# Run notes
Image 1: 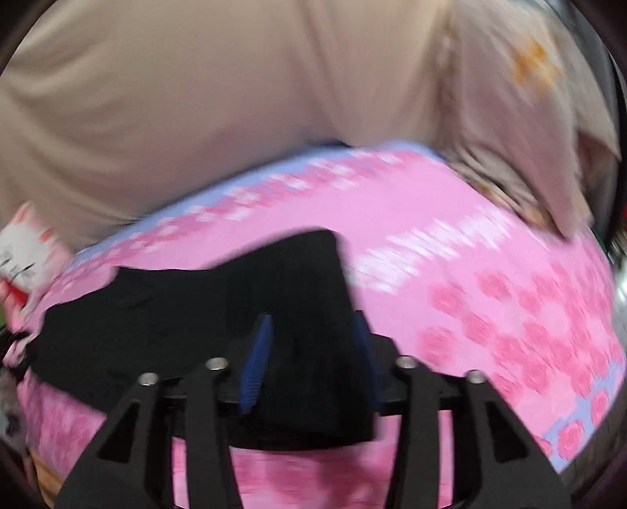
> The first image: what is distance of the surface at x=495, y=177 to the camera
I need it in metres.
Measured from the camera, the surface at x=495, y=177 is 0.340 m away.
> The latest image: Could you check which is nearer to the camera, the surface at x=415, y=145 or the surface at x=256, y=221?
Of the surface at x=415, y=145 and the surface at x=256, y=221, the shallower in depth is the surface at x=256, y=221.
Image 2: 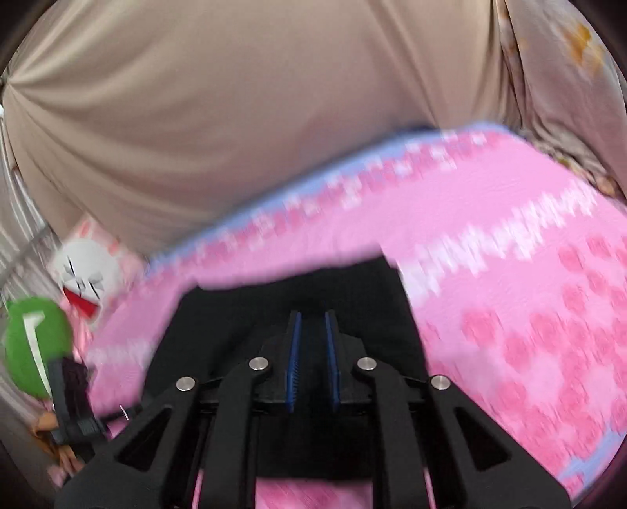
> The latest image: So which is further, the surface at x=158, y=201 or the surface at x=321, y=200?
Ranking the surface at x=158, y=201 and the surface at x=321, y=200 by depth, the farther comes out as the surface at x=158, y=201.
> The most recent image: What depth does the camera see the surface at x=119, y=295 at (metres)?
The surface at x=119, y=295 has a depth from the camera of 0.609 m.
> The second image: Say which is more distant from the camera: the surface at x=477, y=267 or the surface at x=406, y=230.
In terms of distance to the camera, between the surface at x=477, y=267 and the surface at x=406, y=230 the larger belongs to the surface at x=406, y=230.
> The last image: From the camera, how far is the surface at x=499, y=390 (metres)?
The surface at x=499, y=390 sits 0.110 m from the camera.
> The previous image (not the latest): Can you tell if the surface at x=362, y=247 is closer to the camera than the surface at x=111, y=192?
yes
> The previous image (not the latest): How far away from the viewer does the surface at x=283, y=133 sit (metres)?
The picture puts the surface at x=283, y=133 at a depth of 0.491 m.
